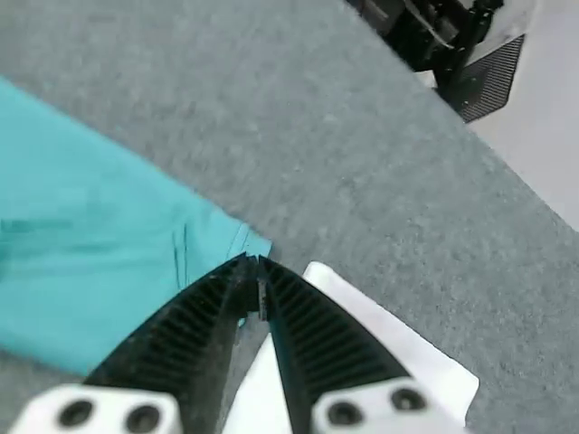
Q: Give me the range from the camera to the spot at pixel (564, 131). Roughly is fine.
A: ~73 cm.
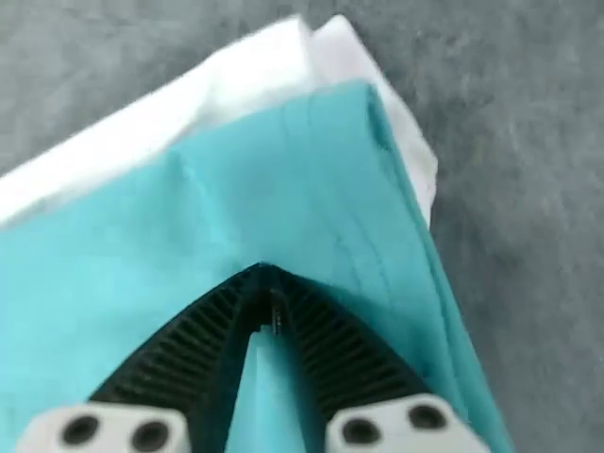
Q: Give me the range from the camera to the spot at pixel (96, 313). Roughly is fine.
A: ~13 cm.
